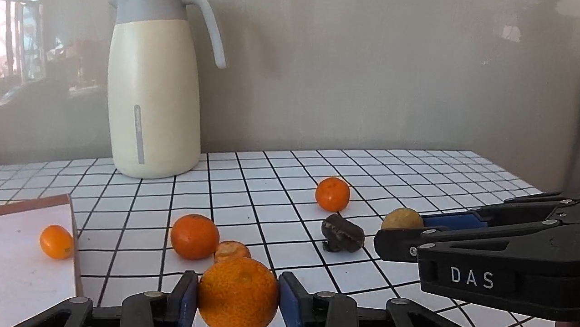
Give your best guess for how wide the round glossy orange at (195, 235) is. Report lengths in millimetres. Close to 42 mm.
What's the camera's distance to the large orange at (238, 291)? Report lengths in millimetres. The camera is 136 mm from the large orange at (238, 291).
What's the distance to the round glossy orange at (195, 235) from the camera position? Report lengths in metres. The round glossy orange at (195, 235) sits about 0.285 m away.
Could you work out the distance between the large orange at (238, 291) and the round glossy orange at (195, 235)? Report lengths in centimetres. About 15.4 cm, straight-line.
